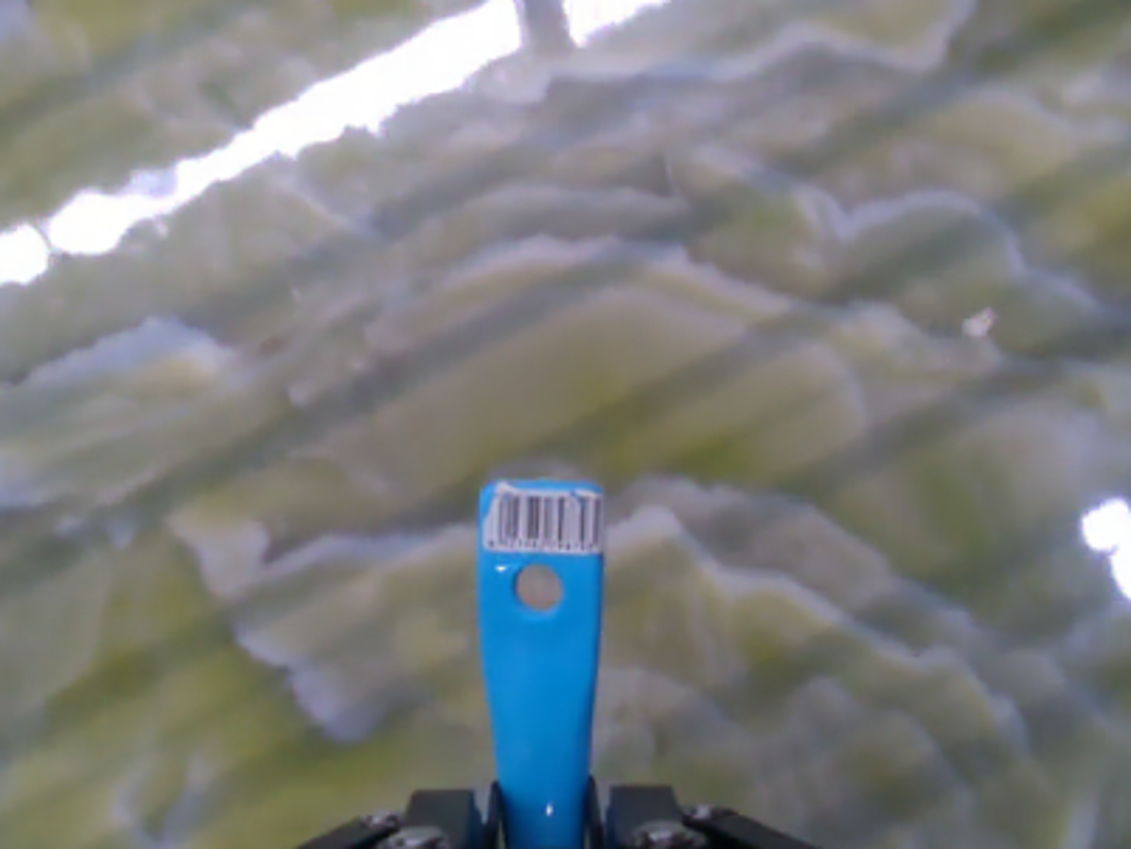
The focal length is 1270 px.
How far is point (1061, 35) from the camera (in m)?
0.358
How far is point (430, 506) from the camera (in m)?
0.350
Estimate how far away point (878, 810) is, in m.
0.330
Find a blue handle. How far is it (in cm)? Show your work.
Location: (537, 511)
Edges: (483, 664), (596, 664)
Span in the image = 596 − 483 = 113 px
Real span ≈ 1.4 cm
Depth = focal length × real span / span in the image = 1270 × 1.4 / 113 = 15.7 cm
